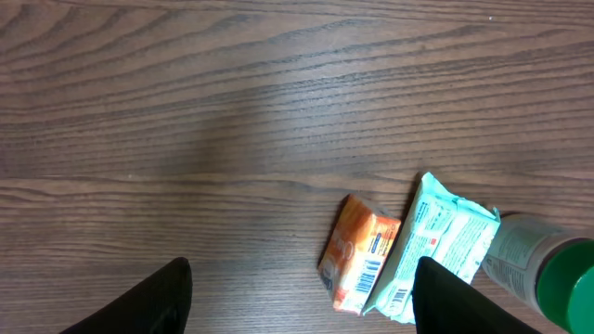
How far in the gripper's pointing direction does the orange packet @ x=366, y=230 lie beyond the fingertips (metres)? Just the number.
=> 0.092
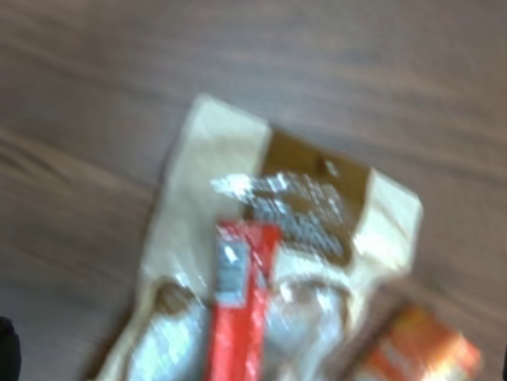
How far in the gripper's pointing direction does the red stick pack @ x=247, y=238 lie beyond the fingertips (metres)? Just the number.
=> 0.130
